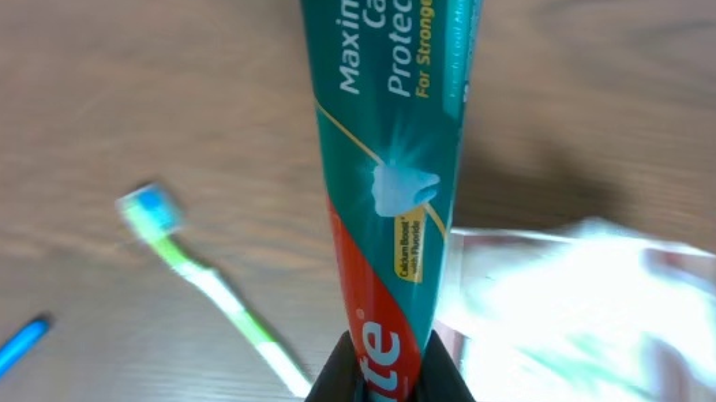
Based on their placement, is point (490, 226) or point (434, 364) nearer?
point (434, 364)

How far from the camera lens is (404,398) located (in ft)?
0.235

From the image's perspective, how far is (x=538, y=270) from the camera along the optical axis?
1.181ft

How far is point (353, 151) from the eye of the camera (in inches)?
2.51

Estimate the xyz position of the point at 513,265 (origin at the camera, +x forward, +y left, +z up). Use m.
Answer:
(0.356, -0.127, -0.052)

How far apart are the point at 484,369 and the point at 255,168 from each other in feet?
0.781

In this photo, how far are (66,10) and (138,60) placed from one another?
0.060 metres

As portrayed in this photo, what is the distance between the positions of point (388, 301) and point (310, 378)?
29.3cm

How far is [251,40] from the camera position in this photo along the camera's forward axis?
0.346 m

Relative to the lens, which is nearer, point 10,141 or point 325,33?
point 325,33

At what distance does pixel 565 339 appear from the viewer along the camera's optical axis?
35.9cm

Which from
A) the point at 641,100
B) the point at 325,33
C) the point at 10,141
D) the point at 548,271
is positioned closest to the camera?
the point at 325,33

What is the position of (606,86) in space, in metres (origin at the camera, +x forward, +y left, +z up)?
(0.395, -0.230, 0.106)

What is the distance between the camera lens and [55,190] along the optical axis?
0.316 meters

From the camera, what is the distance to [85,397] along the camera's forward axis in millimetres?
309

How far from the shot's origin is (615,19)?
402 millimetres

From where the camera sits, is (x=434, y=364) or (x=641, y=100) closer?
(x=434, y=364)

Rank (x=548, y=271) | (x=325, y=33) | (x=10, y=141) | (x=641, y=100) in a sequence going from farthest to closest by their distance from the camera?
(x=641, y=100)
(x=548, y=271)
(x=10, y=141)
(x=325, y=33)

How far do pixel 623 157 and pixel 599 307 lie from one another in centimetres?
13.9

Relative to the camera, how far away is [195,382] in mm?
321

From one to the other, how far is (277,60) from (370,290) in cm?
31.3

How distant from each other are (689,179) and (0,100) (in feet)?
1.873

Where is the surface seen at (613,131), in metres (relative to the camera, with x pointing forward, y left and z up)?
(0.393, -0.234, 0.064)
